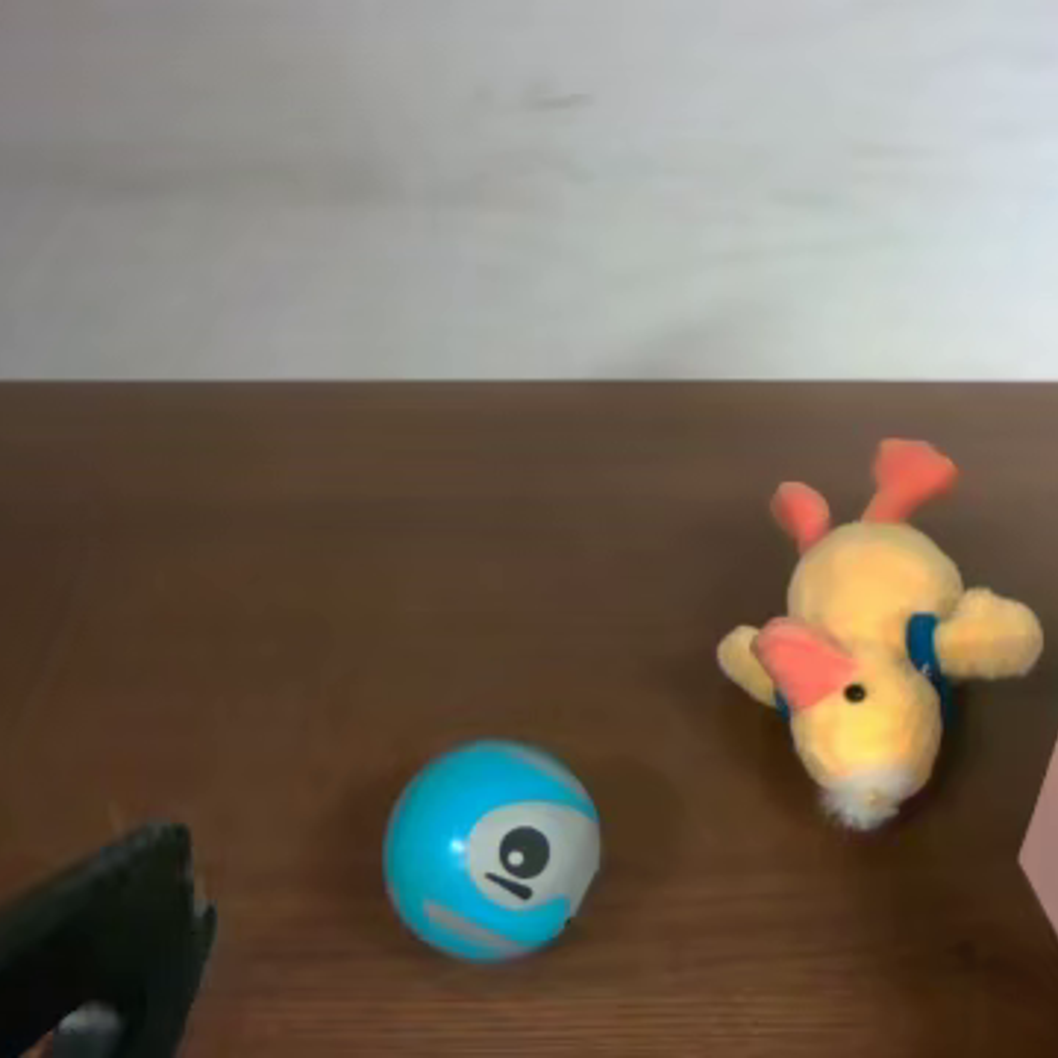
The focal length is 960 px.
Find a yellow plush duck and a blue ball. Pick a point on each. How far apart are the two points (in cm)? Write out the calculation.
Yellow plush duck: pixel (883, 633), depth ~ 32.7 cm
Blue ball: pixel (492, 839), depth ~ 24.0 cm
Difference in the image plane ~ 12.5 cm
Depth difference = 32.7 - 24.0 = 8.7 cm
Distance = sqrt(difference in the image plane**2 + depth difference**2) = sqrt(12.5**2 + 8.7**2) = 15.2 cm
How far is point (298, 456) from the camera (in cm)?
52.1
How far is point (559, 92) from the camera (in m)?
0.531
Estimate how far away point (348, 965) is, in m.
0.267
